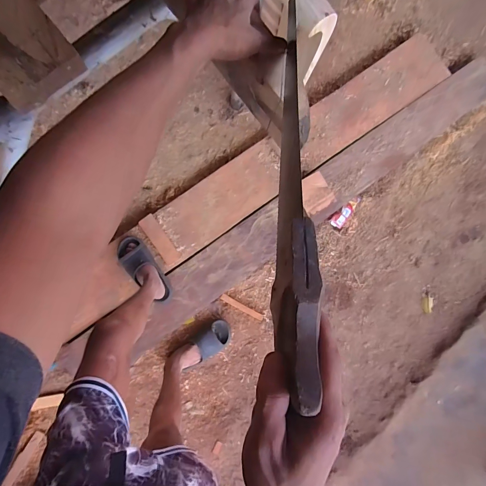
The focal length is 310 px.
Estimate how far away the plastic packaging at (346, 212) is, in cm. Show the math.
Edges: (357, 197), (334, 228)
True size: about 16.9 cm
Size in the image = sqrt((357 - 334)^2 + (228 - 197)^2) = 39 px
Distance = focal length * true size / size in the image = 310 * 16.9 / 39 = 134.3 cm
